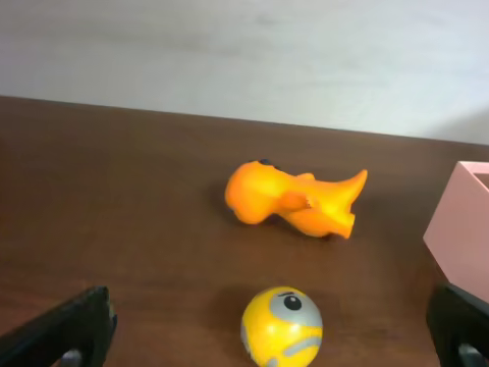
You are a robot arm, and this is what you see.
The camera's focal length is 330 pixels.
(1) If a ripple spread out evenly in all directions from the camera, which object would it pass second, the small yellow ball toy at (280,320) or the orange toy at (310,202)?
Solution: the orange toy
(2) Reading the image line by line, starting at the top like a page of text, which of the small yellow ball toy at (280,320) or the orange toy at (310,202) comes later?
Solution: the small yellow ball toy
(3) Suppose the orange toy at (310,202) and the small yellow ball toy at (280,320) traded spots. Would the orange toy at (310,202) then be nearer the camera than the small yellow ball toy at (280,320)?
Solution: yes
